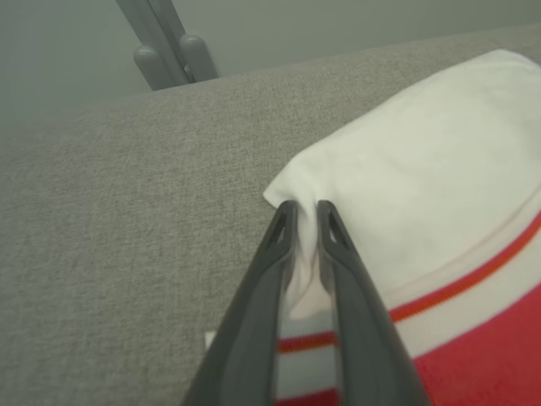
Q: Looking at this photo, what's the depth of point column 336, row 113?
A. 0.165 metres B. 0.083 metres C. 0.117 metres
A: C
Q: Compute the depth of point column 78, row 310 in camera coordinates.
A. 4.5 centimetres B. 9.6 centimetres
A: B
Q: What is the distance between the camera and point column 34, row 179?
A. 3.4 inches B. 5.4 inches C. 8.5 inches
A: B
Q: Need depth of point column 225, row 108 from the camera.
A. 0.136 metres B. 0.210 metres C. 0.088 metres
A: A
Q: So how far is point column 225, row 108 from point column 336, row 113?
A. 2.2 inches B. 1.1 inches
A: A
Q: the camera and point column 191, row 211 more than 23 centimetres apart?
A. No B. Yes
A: A
